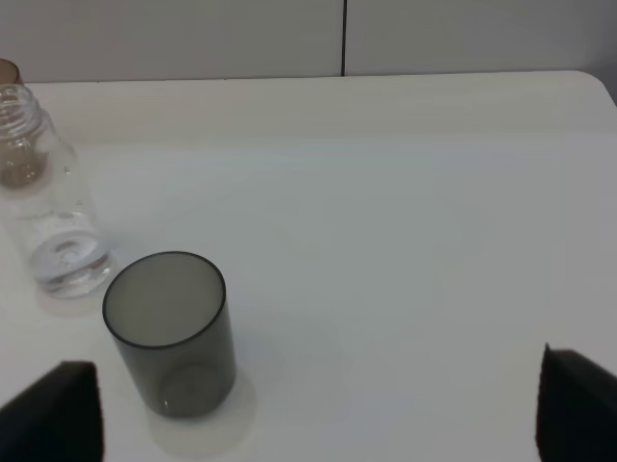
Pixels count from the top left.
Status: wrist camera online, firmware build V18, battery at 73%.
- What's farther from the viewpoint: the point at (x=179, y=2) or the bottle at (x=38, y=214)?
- The point at (x=179, y=2).
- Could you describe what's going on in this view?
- A dark grey, empty-looking cup stands on a glossy white surface, with a clear bottle with a brown stopper behind it at the left edge. The rest of the surface is bare, and two dark gripper tips show at the lower left and right corners.
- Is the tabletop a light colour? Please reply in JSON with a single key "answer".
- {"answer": "yes"}
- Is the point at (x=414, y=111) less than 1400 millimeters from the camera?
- Yes.
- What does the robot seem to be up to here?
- Possibly getting ready to handle tableware; unclear
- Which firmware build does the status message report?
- V18
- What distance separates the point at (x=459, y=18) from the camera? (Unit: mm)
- 632 millimeters.
